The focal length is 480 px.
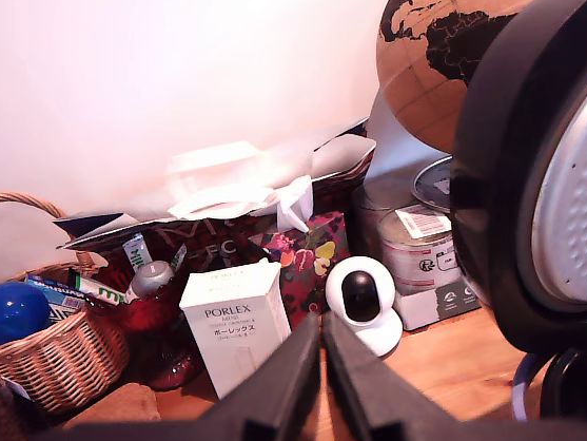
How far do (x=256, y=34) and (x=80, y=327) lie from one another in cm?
42.4

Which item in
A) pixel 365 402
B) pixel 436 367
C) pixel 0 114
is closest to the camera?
pixel 365 402

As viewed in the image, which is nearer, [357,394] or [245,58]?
[357,394]

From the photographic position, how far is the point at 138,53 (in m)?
0.621

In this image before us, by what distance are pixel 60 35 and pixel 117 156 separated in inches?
6.52

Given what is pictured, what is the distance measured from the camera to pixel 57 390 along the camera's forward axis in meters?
0.505

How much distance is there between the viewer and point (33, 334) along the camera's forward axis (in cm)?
48.4

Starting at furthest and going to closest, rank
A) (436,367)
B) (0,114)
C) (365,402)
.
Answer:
(0,114) > (436,367) > (365,402)

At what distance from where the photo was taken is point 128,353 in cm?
58.7

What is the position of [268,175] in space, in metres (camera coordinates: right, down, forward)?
(-0.029, -0.052, 0.551)

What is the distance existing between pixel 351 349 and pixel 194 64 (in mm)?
603

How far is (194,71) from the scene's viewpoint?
25.41 inches

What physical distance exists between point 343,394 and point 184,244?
18.21 inches

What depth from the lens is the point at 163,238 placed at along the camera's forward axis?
53.6 cm

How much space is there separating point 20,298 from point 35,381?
0.283 ft

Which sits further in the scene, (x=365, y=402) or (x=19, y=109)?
(x=19, y=109)

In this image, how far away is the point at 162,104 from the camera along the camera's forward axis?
2.153 feet

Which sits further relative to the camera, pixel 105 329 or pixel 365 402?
pixel 105 329

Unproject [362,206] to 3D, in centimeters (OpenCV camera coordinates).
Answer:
(8.0, -1.7, 55.5)

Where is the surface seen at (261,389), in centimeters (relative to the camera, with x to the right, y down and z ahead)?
(-0.6, 3.2, 9.0)

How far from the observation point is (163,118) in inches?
26.19

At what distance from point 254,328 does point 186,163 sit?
23.0 cm

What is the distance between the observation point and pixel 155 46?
62.2cm
